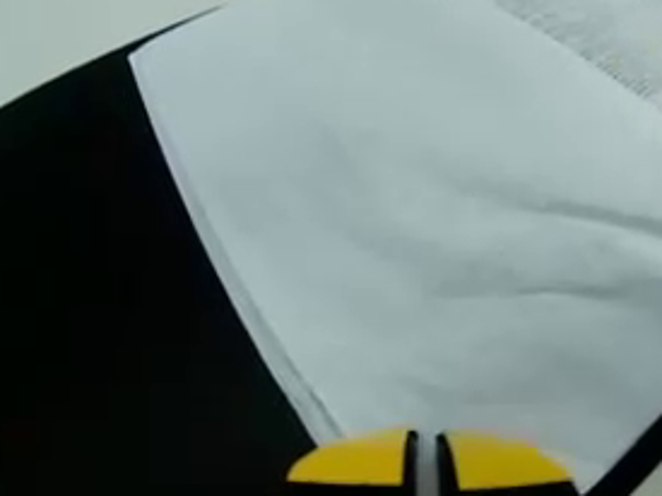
the black cover @ (111, 369) depth value - 15 centimetres
the surface at (559, 244) distance to camera - 15 centimetres
the blank page @ (446, 186) distance to camera - 17 centimetres
